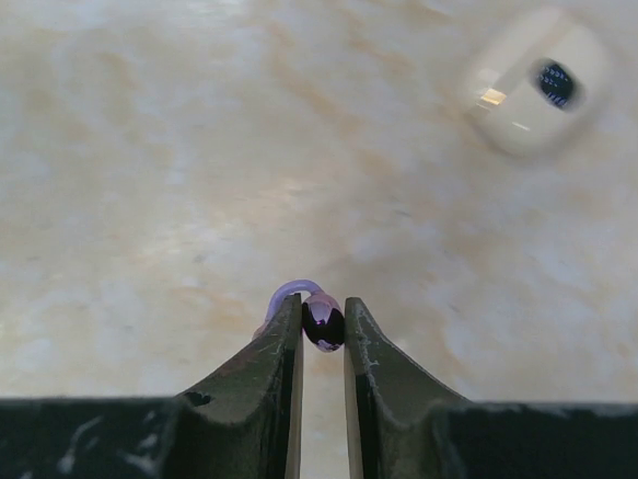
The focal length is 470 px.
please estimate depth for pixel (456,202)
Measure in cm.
Depth: 19.9 cm.
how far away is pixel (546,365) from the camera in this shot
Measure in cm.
Somewhere near 20.3 cm.
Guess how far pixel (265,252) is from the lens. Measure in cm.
About 20.7 cm.
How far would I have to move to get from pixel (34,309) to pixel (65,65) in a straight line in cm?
Estimated: 10.8 cm.
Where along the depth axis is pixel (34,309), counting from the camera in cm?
I'd say 21.5 cm.
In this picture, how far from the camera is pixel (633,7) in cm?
Roughly 18.7 cm from the viewpoint.
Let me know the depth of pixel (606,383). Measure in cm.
About 20.2 cm from the camera.
